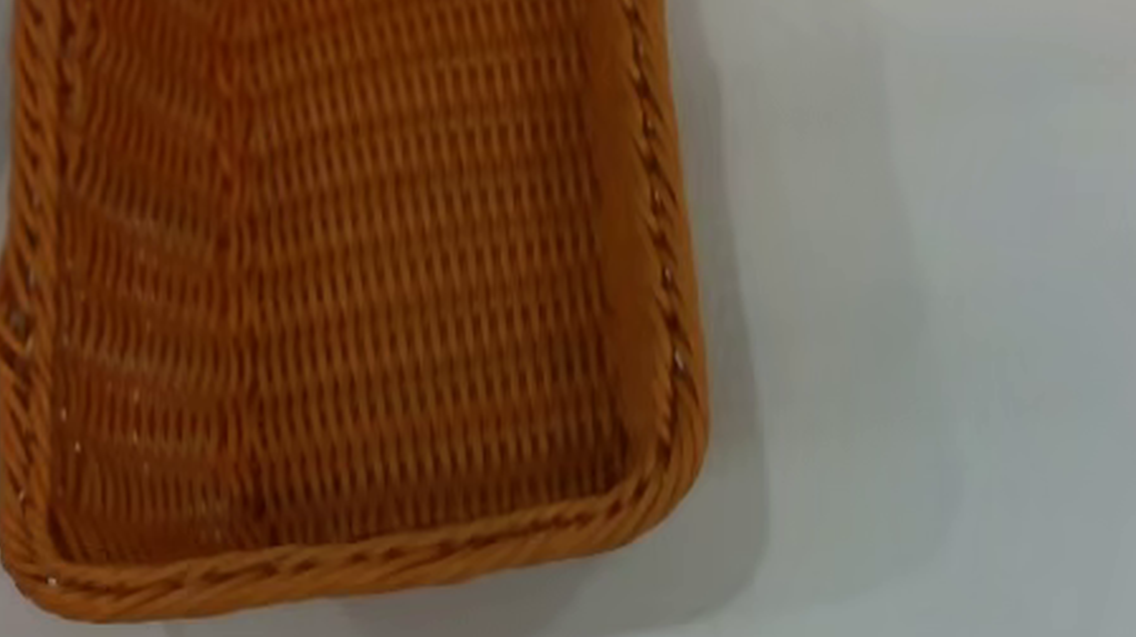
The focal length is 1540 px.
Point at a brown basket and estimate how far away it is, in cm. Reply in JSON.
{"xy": [325, 251], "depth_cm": 52.9}
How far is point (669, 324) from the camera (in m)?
0.414
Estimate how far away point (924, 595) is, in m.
0.467
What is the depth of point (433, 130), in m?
0.536
